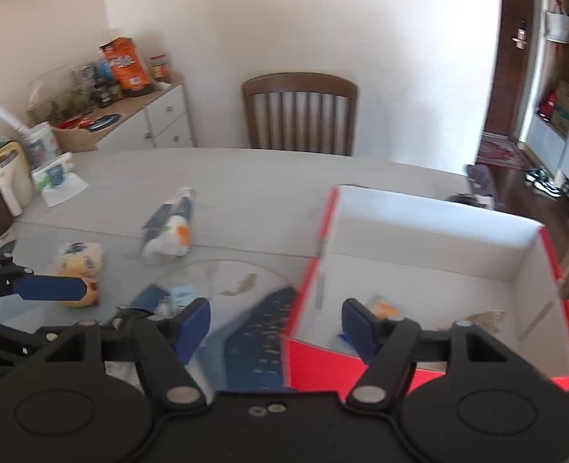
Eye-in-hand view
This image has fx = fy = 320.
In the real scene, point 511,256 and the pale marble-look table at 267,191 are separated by 40.9 cm, point to point.
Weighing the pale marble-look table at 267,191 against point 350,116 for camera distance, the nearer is the pale marble-look table at 267,191.
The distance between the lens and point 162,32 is 106.3 cm.
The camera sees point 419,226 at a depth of 36.3 cm.
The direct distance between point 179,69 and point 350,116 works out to 75.1 cm.
